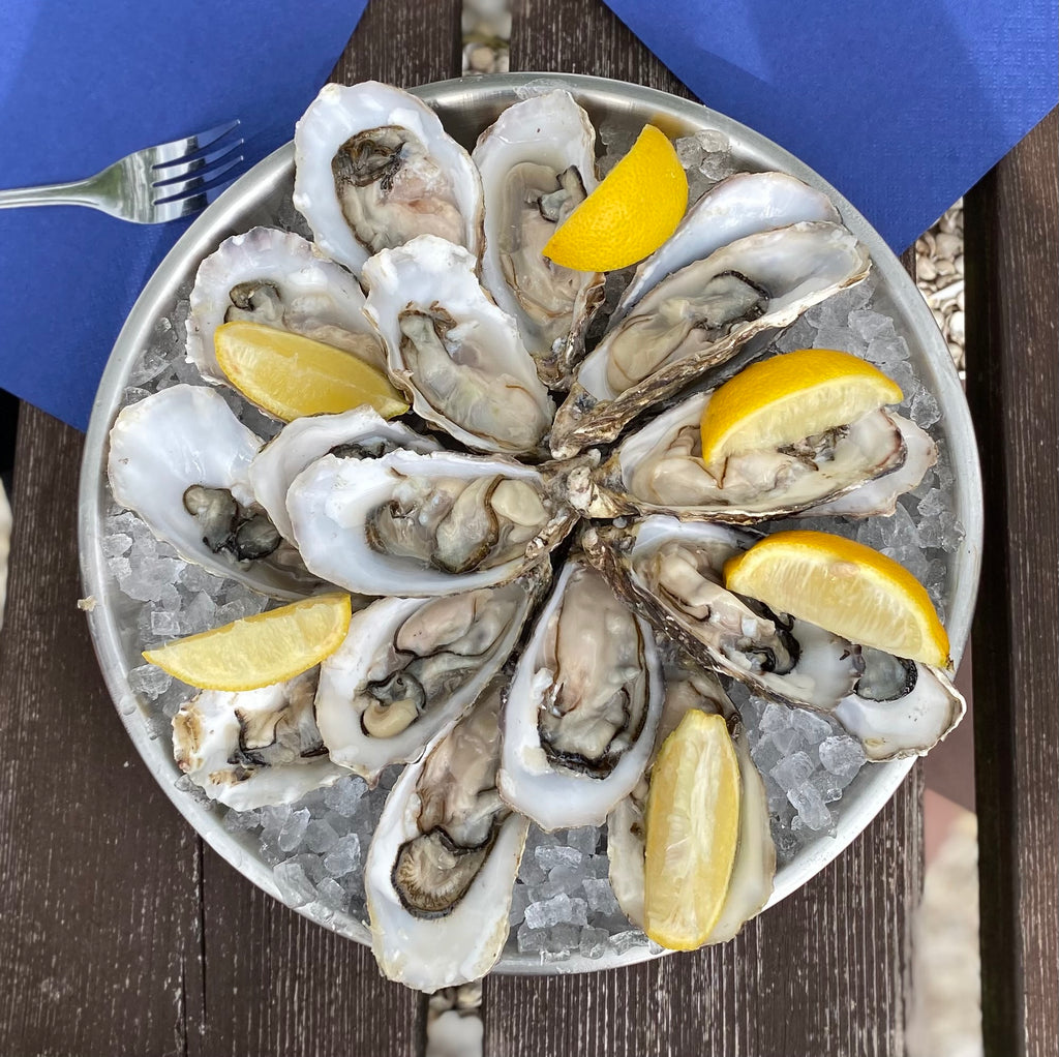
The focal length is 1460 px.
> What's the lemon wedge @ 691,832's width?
2.8 cm.
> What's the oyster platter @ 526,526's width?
29.8 cm.
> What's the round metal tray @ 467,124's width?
30.1 cm.
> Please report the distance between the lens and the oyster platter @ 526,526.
47.9 cm.
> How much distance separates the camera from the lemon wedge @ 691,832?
44.8 cm.
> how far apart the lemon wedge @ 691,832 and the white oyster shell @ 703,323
16.5 cm.
